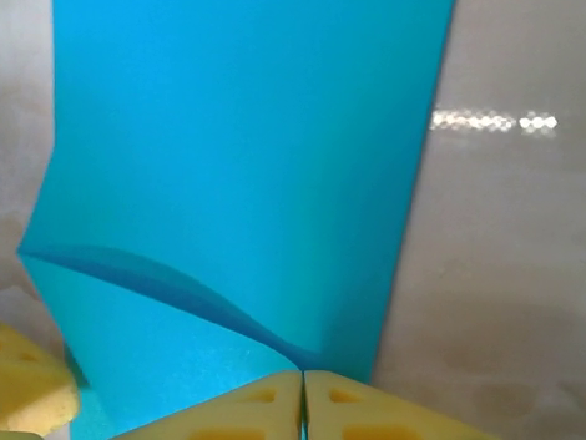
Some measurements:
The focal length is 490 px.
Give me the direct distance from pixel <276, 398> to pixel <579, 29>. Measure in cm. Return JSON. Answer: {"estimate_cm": 7.0}
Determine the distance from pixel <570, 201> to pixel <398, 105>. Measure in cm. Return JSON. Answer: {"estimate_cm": 3.0}
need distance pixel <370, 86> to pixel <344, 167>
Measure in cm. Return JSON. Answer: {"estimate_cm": 1.5}
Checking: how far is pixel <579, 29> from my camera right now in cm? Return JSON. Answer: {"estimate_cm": 6.6}
